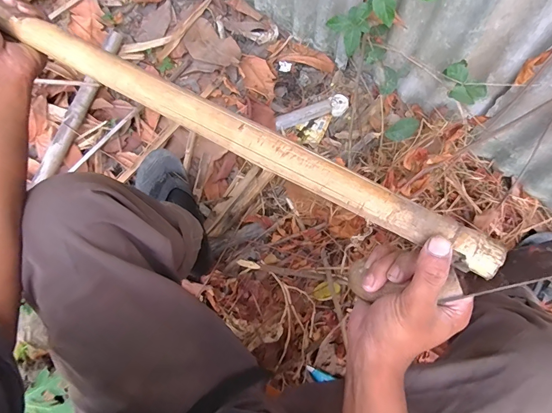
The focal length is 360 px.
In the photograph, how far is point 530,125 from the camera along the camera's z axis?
0.720m

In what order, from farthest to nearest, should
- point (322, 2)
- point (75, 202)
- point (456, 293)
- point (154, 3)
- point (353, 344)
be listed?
point (154, 3)
point (322, 2)
point (75, 202)
point (353, 344)
point (456, 293)

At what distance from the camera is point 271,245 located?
804 mm

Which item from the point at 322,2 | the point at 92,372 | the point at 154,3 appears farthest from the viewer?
the point at 154,3

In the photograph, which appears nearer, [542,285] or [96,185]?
[96,185]

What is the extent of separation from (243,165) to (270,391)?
49.7 centimetres

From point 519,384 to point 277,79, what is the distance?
806 mm

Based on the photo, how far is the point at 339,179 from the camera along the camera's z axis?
0.283 metres

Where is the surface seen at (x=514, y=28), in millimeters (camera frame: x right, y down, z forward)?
(427, -320, 617)

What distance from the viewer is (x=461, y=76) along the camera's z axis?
0.641m

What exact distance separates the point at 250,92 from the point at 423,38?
42.1 cm

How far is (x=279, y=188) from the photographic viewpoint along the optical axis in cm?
86.0

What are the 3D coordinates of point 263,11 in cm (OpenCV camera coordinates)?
(-3.6, -55.2, 97.3)

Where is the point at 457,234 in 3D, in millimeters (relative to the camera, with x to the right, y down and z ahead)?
(134, 20, 265)

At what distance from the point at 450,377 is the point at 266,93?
2.351ft

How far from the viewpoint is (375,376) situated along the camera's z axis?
295 mm

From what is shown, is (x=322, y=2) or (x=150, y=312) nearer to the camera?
(x=150, y=312)

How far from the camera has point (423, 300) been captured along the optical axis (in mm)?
265

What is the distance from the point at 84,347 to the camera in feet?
1.244

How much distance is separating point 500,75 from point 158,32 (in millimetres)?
899

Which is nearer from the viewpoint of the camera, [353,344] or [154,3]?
[353,344]

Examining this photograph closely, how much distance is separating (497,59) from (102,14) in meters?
1.061

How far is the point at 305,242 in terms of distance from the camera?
2.614ft
